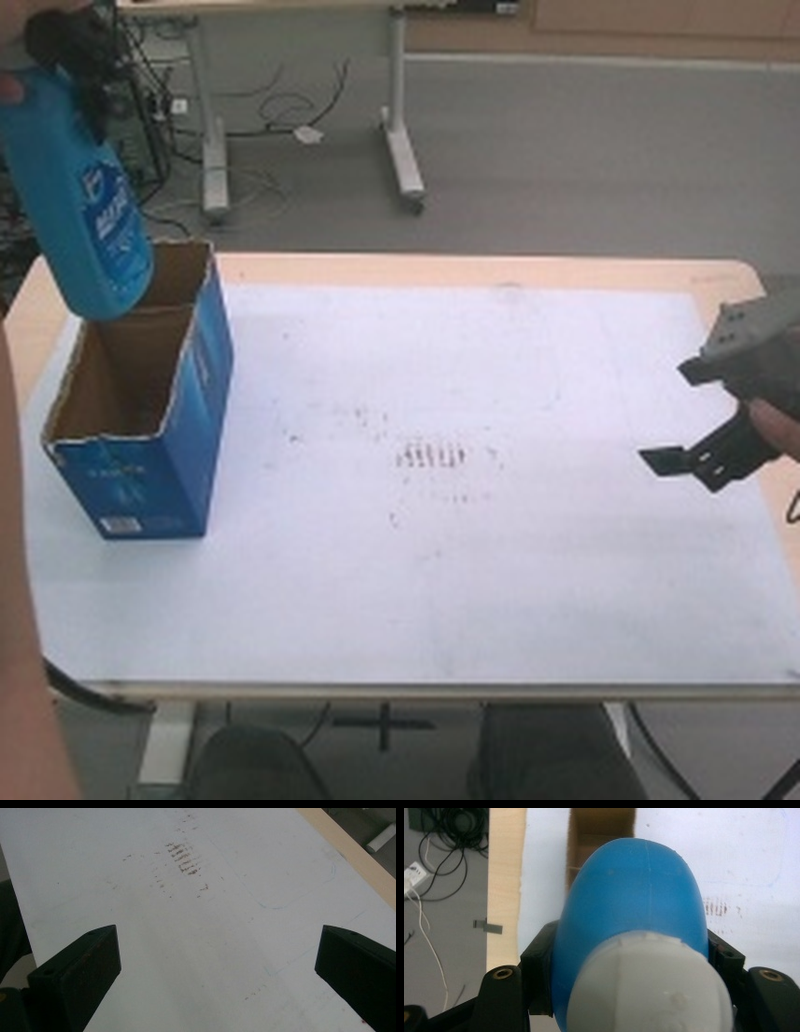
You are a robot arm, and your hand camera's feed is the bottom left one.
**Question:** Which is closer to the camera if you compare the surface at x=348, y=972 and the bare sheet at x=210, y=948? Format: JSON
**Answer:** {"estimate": "surface at x=348, y=972"}

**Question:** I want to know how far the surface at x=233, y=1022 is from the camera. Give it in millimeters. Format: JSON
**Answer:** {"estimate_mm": 243}

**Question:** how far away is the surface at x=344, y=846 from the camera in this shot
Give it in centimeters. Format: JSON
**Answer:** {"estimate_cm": 39.3}

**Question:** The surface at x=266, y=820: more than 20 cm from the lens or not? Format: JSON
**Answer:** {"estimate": true}

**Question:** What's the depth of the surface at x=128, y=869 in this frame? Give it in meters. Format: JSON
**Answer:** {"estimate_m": 0.311}

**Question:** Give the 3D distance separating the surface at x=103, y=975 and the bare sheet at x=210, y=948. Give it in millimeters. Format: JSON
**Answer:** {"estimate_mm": 205}

